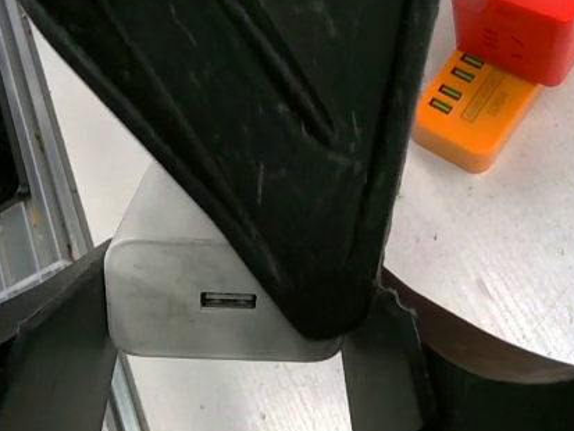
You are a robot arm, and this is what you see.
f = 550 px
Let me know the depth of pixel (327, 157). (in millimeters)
83 mm
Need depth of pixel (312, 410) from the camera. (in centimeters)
30.5 cm
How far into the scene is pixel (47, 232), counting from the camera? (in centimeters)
38.2 cm
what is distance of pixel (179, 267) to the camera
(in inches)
4.5 in
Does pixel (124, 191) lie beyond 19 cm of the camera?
yes
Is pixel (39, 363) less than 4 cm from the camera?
no
